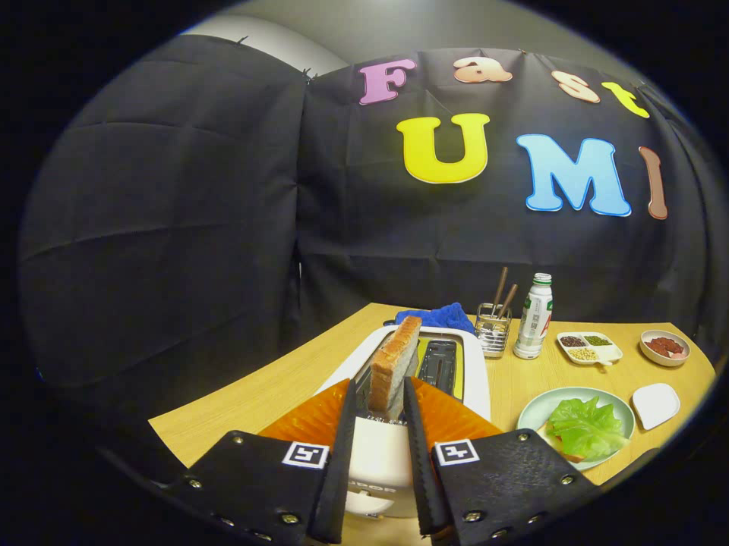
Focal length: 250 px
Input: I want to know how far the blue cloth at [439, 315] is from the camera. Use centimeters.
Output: 56.7 centimetres.
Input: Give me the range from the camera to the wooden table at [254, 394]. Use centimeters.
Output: 34.8 centimetres.
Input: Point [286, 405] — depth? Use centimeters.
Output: 32.8 centimetres.
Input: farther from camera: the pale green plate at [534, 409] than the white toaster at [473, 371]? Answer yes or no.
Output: Yes.
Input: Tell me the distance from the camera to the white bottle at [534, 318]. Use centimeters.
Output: 41.2 centimetres.
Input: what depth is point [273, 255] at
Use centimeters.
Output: 97.2 centimetres.
